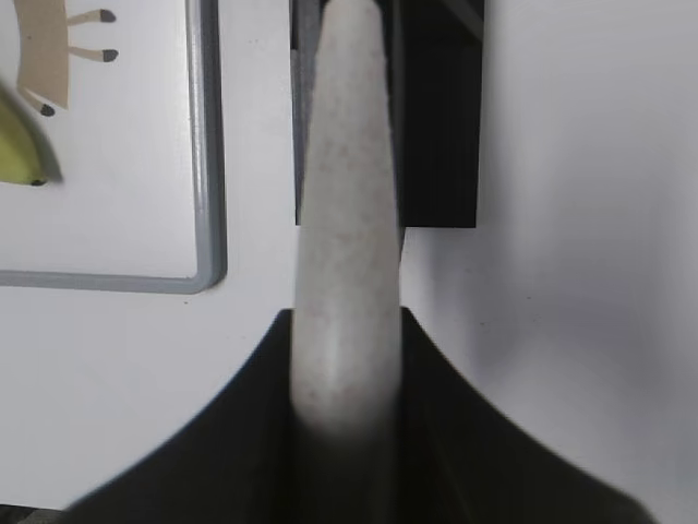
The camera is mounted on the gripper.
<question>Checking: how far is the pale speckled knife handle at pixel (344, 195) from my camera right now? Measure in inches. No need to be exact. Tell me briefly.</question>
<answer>It's 3 inches away.</answer>
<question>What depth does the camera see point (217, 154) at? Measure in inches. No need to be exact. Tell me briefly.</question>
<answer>It's 9 inches away.</answer>
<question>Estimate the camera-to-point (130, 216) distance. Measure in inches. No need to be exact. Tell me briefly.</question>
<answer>Close to 10 inches.</answer>
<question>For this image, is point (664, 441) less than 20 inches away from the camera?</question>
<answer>Yes.</answer>
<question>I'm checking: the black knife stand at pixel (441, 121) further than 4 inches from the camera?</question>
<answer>Yes.</answer>
